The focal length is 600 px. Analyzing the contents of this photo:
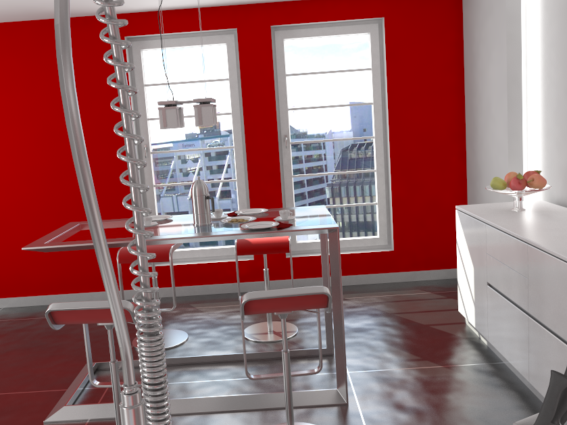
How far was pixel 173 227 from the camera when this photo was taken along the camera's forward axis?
3501 mm

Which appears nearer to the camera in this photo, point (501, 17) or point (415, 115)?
point (501, 17)

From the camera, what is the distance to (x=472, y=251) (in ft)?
13.3

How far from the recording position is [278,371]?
3.82 m

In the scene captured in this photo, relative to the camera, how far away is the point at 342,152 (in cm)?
557

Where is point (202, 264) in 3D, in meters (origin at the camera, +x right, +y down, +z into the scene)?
(-0.76, 0.49, 5.58)

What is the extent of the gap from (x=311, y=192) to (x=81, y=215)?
214 cm

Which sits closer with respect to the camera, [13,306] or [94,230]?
[94,230]

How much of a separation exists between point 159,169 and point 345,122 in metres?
1.78

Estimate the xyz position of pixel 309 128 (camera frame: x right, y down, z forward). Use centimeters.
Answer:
(24, -78, 553)

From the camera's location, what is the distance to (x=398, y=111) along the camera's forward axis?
5.41 m

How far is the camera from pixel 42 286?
18.3ft

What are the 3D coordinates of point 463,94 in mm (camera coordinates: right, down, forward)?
(1611, -1052, 5402)

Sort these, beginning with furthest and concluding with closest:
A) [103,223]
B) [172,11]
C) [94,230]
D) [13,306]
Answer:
[13,306] → [172,11] → [103,223] → [94,230]

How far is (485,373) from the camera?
12.0ft

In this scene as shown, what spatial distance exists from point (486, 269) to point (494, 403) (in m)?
0.86

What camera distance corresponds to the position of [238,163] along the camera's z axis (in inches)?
218

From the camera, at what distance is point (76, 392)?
3.58 m

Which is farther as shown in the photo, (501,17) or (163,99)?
(163,99)

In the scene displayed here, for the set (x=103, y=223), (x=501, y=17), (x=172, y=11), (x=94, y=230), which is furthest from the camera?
(x=172, y=11)

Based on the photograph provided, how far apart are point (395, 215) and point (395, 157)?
0.54 metres

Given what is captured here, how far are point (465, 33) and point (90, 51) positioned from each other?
130 inches

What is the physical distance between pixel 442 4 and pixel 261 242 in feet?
9.04
